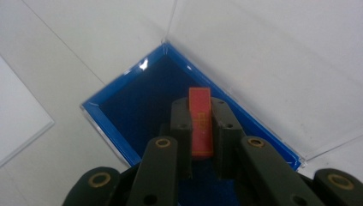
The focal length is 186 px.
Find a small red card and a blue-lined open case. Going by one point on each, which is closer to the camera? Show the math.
Small red card: at (199, 119), depth ≈ 9.1 cm
Blue-lined open case: at (141, 103), depth ≈ 13.5 cm
Compare the depths: 9.1 < 13.5
Answer: small red card
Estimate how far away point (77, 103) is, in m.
0.151
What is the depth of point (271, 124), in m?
0.146
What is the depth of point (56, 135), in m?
0.141
